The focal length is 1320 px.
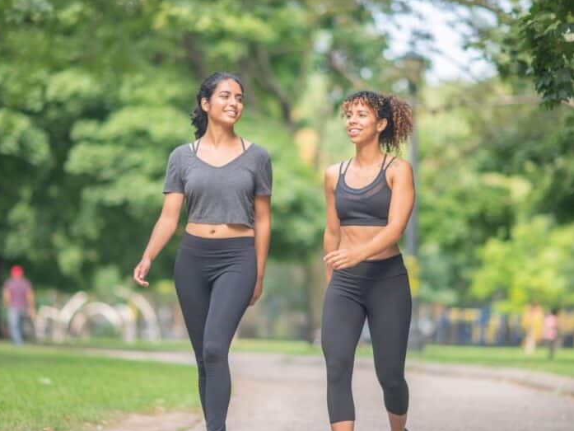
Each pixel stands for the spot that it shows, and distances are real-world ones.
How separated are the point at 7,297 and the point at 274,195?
6521mm

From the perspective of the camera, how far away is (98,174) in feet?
102

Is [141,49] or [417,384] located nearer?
[417,384]

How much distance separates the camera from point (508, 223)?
3023cm

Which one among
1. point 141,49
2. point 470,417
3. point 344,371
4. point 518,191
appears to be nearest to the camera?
point 344,371

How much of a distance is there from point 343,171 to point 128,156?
2373 centimetres

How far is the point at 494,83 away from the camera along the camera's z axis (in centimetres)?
2635

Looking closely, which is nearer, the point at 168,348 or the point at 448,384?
the point at 448,384

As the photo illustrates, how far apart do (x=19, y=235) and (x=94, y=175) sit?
2.36 metres

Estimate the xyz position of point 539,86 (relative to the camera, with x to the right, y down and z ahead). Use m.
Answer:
(1.69, -0.86, 8.88)

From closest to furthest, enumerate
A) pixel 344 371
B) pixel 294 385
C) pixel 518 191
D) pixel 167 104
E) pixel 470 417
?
1. pixel 344 371
2. pixel 470 417
3. pixel 294 385
4. pixel 167 104
5. pixel 518 191

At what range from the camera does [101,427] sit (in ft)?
33.6

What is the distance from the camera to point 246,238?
7.24 meters

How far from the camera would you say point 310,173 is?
106ft

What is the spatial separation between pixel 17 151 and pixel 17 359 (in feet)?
40.6

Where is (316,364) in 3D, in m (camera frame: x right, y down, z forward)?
(0.58, 2.94, 26.07)

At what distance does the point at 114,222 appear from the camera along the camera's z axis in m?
31.9

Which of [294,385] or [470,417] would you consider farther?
[294,385]

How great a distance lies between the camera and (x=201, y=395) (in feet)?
24.4

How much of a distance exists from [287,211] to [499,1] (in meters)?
14.1

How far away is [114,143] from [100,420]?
20619 mm

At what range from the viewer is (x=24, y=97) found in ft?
65.2

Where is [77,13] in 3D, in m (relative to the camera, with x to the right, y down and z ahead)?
(-2.96, -2.85, 18.60)
